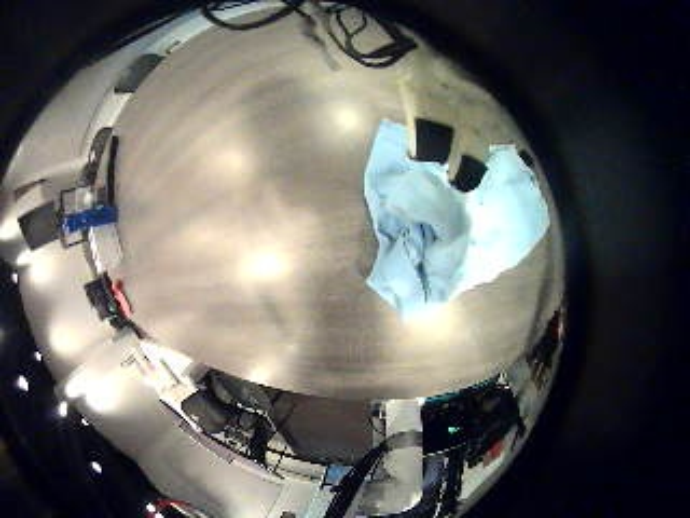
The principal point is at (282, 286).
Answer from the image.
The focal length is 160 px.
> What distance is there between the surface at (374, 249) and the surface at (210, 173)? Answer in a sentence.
The straight-line distance between the surface at (374, 249) and the surface at (210, 173) is 26.8 cm.
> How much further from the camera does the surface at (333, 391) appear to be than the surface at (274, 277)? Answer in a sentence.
From the viewpoint, the surface at (333, 391) is farther than the surface at (274, 277) by approximately 4.6 cm.
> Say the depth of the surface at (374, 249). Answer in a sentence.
The distance from the camera to the surface at (374, 249) is 17.2 cm.
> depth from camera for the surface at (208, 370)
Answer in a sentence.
The estimated depth of the surface at (208, 370) from the camera is 127.8 cm.
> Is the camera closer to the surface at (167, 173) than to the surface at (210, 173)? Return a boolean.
false
